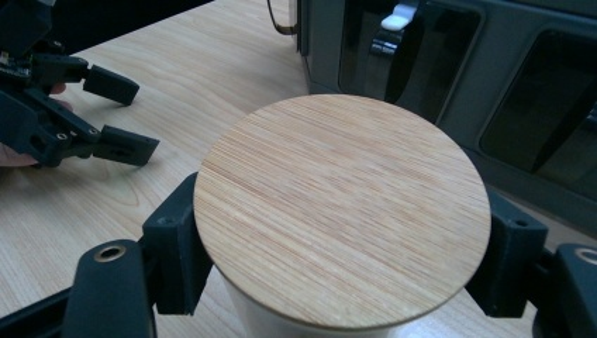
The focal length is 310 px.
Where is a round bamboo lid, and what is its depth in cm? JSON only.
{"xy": [342, 209], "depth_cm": 6.8}
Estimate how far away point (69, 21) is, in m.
0.86
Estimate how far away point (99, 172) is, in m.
0.20
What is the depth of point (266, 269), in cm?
5.9
